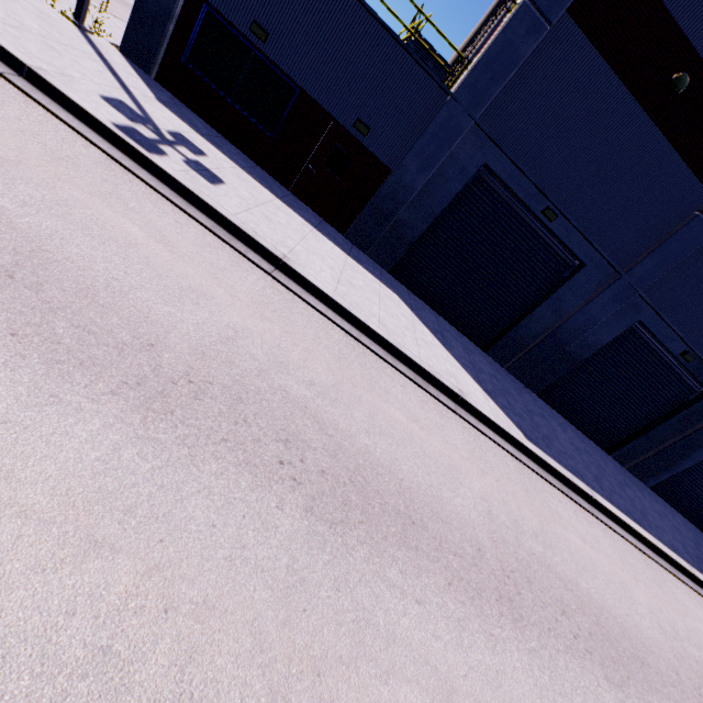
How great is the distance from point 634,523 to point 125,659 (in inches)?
507

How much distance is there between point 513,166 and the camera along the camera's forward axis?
34.8 feet

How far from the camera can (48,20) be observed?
790cm

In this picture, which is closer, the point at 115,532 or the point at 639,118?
the point at 115,532

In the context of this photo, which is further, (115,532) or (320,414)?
(320,414)

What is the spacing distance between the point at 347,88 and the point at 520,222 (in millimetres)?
6752

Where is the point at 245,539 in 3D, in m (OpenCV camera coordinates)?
(-0.89, 1.58, 2.95)

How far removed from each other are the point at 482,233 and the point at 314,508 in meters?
11.1

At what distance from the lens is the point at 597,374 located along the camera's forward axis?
1414 cm

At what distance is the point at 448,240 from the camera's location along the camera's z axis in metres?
12.1

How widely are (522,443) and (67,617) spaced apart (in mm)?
8918

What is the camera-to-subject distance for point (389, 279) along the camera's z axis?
38.5 feet

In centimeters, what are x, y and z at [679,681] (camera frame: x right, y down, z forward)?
(562, 566, 603)

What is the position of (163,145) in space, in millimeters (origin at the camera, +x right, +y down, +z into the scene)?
(-3808, -4163, 7105)

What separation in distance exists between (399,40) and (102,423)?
37.1 feet

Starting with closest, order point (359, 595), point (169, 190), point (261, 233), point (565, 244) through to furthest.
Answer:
point (359, 595) → point (169, 190) → point (261, 233) → point (565, 244)

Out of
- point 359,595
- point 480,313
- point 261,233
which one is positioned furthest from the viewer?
point 480,313

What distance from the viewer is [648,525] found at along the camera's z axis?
11188mm

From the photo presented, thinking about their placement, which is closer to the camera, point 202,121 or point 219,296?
point 219,296

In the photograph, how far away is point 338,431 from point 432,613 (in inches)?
87.9

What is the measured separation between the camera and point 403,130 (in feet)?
34.1

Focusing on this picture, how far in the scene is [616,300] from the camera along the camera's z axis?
477 inches

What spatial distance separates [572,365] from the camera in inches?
538
